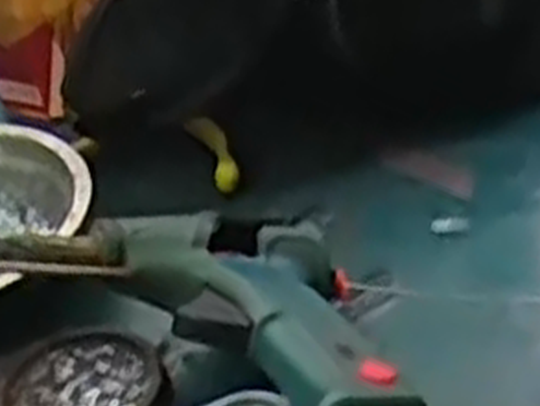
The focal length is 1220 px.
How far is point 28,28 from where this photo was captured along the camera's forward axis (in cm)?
60.6

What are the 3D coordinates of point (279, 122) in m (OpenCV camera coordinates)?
(0.004, -0.038, 0.580)

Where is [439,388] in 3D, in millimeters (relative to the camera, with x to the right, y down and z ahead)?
(65, 71, 464)

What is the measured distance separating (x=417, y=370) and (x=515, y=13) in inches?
7.16

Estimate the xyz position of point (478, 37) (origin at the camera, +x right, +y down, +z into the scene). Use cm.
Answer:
(9.7, -7.7, 56.8)

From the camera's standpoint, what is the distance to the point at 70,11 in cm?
61.1

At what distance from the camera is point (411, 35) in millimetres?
583

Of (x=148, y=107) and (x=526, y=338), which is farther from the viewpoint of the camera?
(x=148, y=107)

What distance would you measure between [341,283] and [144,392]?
88mm

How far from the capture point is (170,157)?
0.60 meters

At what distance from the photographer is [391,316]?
1.584 feet

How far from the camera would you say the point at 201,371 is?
0.48 meters

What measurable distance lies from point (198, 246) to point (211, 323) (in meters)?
0.04

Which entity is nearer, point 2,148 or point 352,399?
point 352,399

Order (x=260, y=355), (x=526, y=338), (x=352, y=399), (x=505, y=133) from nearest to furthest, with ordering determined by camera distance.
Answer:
(x=352, y=399) → (x=260, y=355) → (x=526, y=338) → (x=505, y=133)

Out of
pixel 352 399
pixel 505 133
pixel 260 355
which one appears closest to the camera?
pixel 352 399

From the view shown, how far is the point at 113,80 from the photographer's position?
0.58 metres

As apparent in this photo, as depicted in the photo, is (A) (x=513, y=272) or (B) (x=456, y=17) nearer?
(A) (x=513, y=272)

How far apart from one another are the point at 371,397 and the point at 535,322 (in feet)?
0.38

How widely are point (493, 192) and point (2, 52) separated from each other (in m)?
0.26

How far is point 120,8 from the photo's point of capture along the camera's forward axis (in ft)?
1.86

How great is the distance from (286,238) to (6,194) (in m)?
0.16

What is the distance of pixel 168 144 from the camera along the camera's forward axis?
59.9 centimetres
